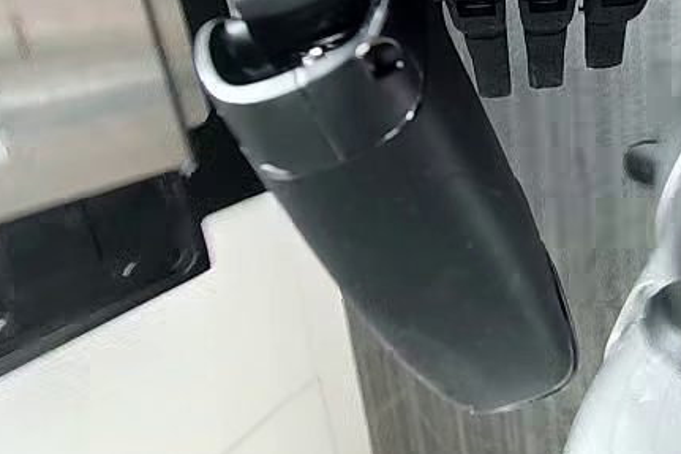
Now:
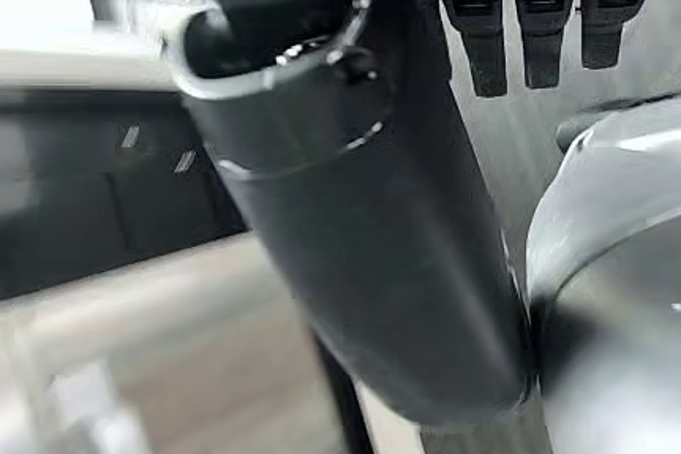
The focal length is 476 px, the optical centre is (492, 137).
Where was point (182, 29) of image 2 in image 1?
on the gripper
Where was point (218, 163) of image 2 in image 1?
on the gripper
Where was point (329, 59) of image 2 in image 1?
moved
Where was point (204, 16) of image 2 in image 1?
on the gripper
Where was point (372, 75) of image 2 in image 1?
on the gripper
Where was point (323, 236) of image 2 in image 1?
on the gripper
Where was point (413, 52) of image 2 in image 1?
on the gripper
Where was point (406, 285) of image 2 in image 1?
on the gripper
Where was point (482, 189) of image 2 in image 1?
on the gripper
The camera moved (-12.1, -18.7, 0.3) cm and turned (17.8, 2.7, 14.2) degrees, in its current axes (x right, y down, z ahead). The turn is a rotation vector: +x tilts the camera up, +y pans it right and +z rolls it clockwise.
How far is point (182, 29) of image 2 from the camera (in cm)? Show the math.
In image 1: it moves with the camera, so can't triangulate
Estimated depth ≈ 6.1 cm
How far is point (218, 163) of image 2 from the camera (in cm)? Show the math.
In image 1: it moves with the camera, so can't triangulate
Estimated depth ≈ 6.7 cm
